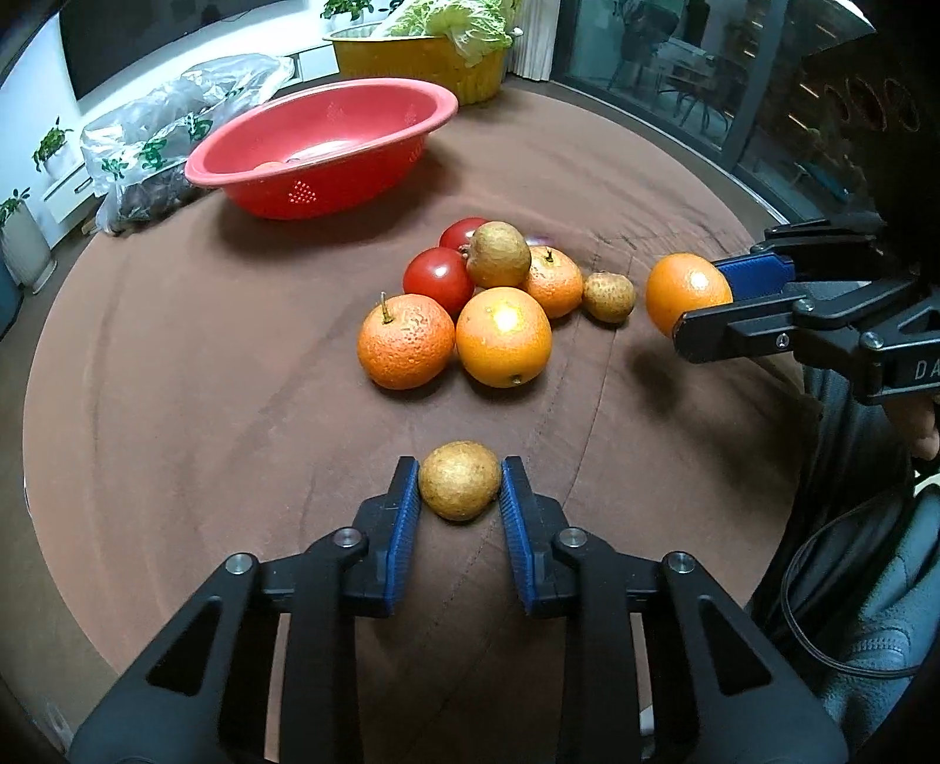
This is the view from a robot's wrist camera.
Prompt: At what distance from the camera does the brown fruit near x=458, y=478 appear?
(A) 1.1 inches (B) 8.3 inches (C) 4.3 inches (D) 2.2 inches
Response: C

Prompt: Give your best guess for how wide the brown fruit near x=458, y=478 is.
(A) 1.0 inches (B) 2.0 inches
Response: A

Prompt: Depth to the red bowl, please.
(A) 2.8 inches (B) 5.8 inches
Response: B

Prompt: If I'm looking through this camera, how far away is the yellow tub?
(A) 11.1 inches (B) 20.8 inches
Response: A

